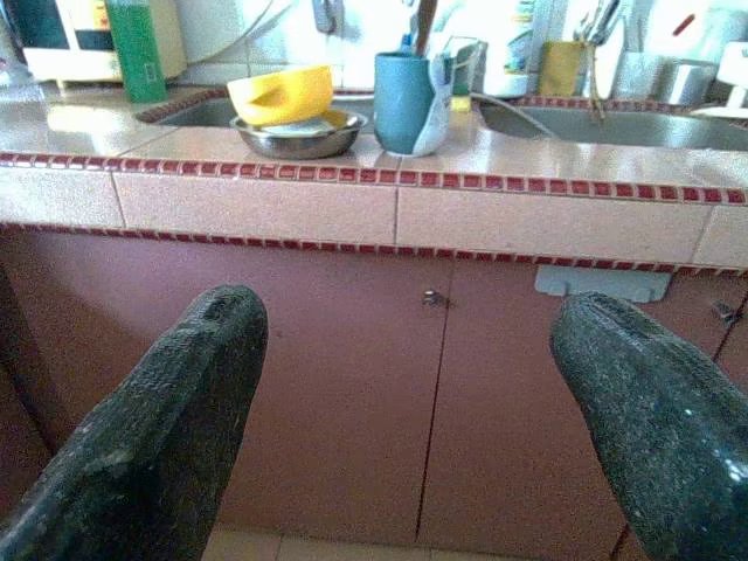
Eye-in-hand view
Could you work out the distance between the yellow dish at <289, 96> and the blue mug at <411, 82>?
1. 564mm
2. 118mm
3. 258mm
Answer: 2
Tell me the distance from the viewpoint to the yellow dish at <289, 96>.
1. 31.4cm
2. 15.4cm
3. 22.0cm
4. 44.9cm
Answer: 4
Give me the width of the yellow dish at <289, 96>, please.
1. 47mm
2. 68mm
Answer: 1
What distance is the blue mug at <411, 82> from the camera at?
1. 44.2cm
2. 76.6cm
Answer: 1
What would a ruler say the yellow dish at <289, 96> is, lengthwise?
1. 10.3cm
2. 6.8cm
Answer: 1
